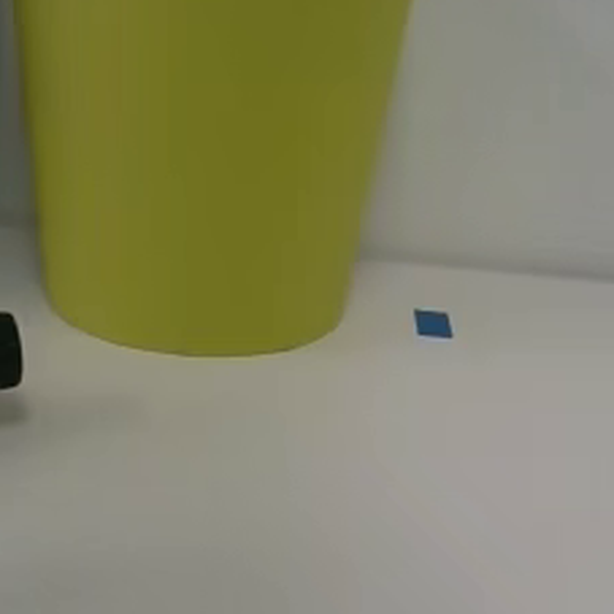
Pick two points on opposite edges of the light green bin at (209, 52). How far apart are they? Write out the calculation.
True size ≈ 16.9 cm
Opposite edges: (19, 52), (387, 98)
Apparent size = √((387 − 19)² + (98 − 52)²) = 371 px
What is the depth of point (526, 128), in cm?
64.3
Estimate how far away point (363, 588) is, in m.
0.360
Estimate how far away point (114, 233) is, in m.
0.486
